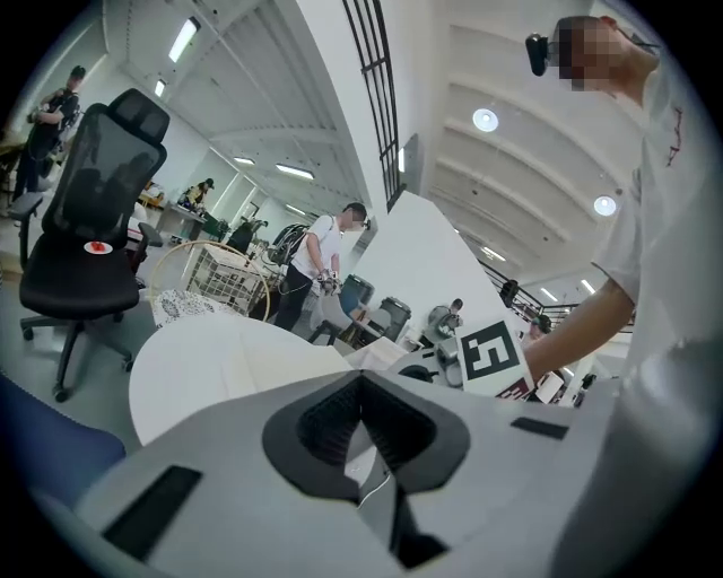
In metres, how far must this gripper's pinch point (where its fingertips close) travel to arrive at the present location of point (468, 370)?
0.10

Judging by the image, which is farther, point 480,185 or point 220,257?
point 480,185

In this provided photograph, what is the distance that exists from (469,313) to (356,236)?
2.92m

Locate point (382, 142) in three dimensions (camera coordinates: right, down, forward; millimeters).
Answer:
(376, -2453, 2370)

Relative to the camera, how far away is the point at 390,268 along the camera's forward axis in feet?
12.33

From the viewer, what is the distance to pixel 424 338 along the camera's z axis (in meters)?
3.30

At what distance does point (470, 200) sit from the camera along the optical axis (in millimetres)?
5389

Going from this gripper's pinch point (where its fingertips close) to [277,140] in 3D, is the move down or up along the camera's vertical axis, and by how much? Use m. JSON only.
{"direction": "up", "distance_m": 3.020}

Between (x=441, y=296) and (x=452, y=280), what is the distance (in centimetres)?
44.7

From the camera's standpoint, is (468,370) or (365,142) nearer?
(468,370)

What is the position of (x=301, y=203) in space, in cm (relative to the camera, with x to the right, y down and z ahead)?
(-208.4, -296.0, 550.5)

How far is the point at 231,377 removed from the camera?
0.23m

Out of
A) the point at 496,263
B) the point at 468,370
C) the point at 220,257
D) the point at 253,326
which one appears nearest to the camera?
the point at 468,370

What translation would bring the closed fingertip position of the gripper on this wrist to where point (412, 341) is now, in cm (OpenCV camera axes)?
(99.1, 97.6, 297.0)

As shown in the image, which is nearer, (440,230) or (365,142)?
(365,142)

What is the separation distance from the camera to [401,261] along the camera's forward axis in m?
3.74

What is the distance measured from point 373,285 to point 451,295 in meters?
1.73

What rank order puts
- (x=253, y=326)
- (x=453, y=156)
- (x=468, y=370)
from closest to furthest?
(x=468, y=370) → (x=253, y=326) → (x=453, y=156)

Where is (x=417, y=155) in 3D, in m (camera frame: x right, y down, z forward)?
(1.652, -3.827, 4.073)

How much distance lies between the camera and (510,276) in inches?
259.24

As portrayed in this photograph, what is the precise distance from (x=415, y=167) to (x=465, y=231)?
4145 mm

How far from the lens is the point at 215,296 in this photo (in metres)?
1.47

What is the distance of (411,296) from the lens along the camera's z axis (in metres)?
3.59

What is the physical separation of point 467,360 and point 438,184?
7.46 meters

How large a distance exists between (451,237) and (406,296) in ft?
5.79

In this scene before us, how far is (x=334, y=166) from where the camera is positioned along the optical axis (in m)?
2.83

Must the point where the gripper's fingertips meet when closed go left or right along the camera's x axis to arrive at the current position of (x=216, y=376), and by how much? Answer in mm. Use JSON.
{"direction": "left", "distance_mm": 265}
